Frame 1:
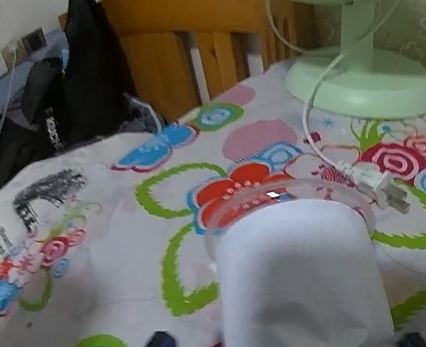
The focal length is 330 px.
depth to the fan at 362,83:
28.7 cm
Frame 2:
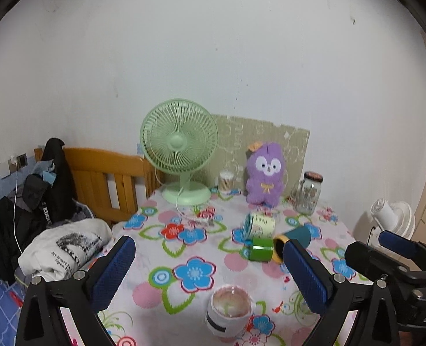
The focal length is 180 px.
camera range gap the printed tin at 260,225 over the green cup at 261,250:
5.9 cm
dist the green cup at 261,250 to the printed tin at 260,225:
7.0 cm
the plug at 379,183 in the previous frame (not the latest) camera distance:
17.7 cm
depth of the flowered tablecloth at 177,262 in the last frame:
33.5 cm
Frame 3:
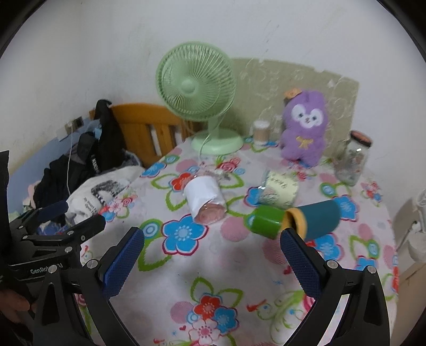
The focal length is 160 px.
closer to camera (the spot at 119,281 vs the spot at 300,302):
The spot at 119,281
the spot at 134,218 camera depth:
31.5 cm
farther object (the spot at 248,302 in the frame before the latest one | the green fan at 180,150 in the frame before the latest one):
The green fan at 180,150 in the frame before the latest one
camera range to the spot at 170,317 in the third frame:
16.9 cm
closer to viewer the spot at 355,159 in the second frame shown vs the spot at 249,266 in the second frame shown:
The spot at 249,266 in the second frame shown
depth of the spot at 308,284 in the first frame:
9.2 cm
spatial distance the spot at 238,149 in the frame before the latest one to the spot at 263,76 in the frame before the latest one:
29.9 cm
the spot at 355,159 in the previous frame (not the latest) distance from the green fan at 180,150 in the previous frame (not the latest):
73.6 cm
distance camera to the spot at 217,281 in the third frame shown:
21.4 cm
